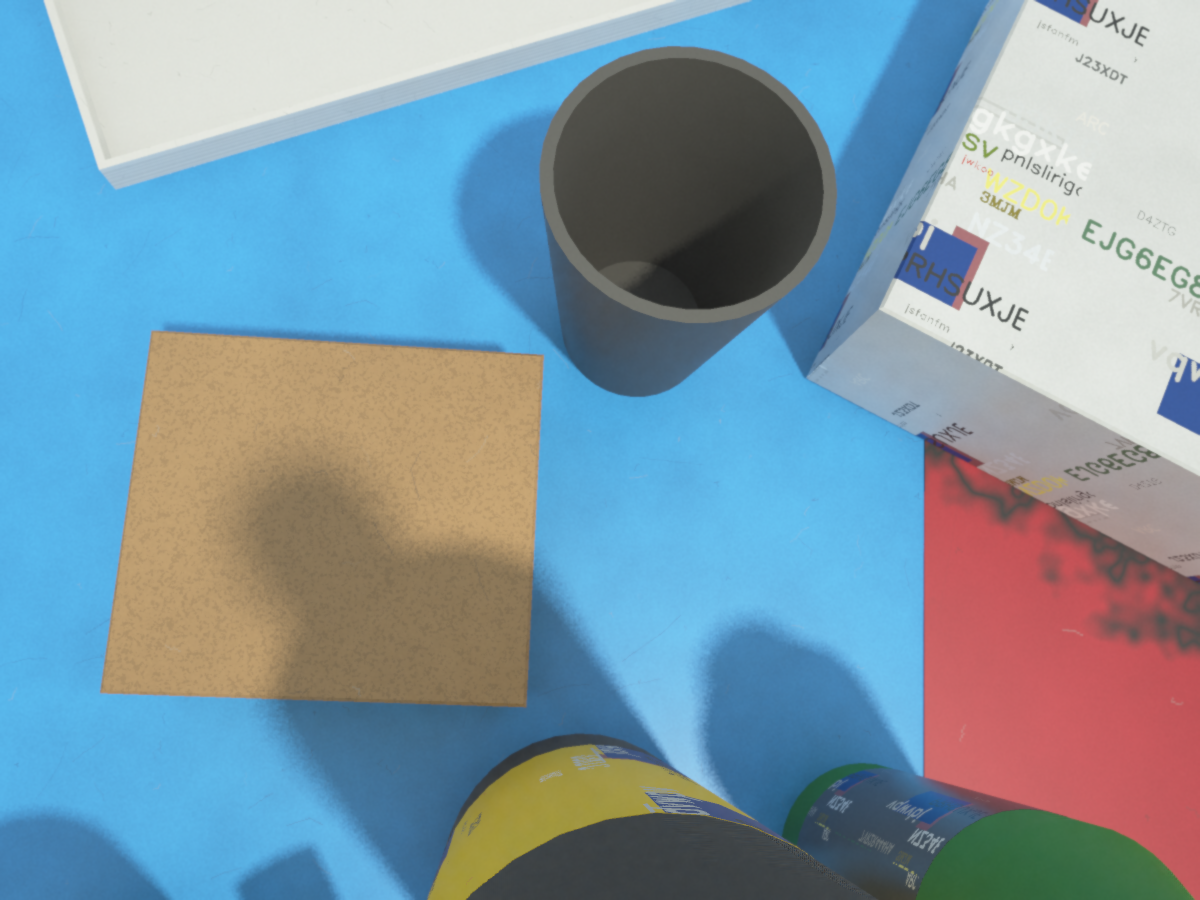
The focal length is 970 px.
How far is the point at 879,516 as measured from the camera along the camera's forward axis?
29.9 cm

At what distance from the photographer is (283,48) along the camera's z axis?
31.0cm

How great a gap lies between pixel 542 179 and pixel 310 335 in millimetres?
116

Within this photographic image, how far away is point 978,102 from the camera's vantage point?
0.260m

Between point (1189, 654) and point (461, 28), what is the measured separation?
0.992 ft

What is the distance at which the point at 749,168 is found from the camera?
0.798ft

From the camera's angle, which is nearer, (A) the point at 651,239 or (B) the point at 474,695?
(B) the point at 474,695

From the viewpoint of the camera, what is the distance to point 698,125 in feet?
0.787

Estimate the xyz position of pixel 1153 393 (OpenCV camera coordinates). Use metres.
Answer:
(0.140, -0.014, 0.246)

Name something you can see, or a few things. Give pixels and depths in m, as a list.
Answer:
- cup (678,210): 0.275 m

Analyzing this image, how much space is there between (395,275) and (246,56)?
0.284 feet

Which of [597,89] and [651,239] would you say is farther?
[651,239]

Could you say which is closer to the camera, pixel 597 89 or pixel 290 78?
pixel 597 89

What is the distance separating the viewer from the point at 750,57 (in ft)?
1.079

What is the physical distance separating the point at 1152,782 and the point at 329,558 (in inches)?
9.69

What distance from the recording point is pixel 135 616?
22.5 centimetres

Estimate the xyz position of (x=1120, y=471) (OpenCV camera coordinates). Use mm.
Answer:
(140, 6, 261)

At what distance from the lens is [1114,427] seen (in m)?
0.243
